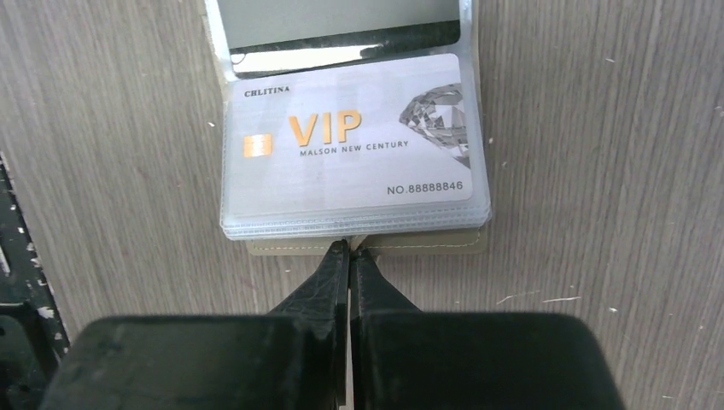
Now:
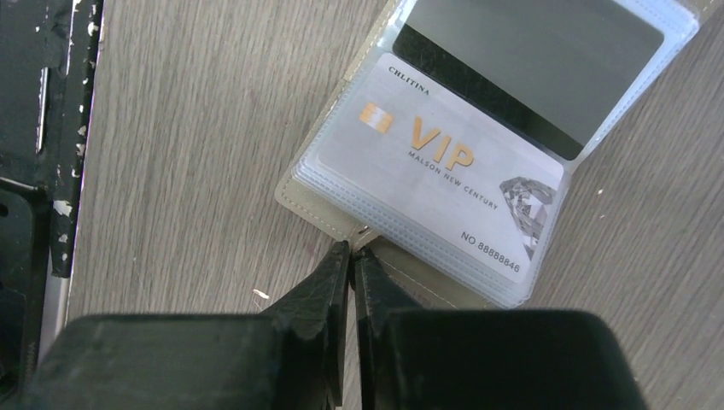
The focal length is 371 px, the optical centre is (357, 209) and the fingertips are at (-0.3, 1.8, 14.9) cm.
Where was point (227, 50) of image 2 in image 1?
[103, 141]
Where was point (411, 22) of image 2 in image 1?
[233, 43]
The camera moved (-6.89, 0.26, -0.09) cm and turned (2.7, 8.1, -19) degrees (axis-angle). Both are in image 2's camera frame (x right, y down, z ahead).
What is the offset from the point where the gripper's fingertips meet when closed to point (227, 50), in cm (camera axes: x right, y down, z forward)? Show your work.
Same point in image 1: (103, 141)
Lens distortion: small
Without the rotation = (103, 141) rotated by (-2.7, -8.1, 19) degrees = (61, 57)
Shift in x = 61 - 227 = -166 px
Pixels from centre = 61 - 357 = -296 px
Depth = (focal length · move right - pixels from centre · move ahead) / shift = (371 · (-6.89) - (-296) · (-0.09)) / (-166) = (-2556.19 - 26.64) / (-166) = -2582.83 / (-166) = 15.6 cm
Right of the camera = (x - centre x) · depth / focal length = (227 - 357) · 15.6 / 371 = -5.5 cm
Down from the camera = (y - centre y) · depth / focal length = (50 - 209) · 15.6 / 371 = -6.7 cm
From the fingertips = (right, down, depth) - fingertips = (-5.5, -6.7, 15.6) - (-0.3, 1.8, 14.9) = (-5.2, -8.5, 0.7) cm
Would closing now pinch that exact spot? no
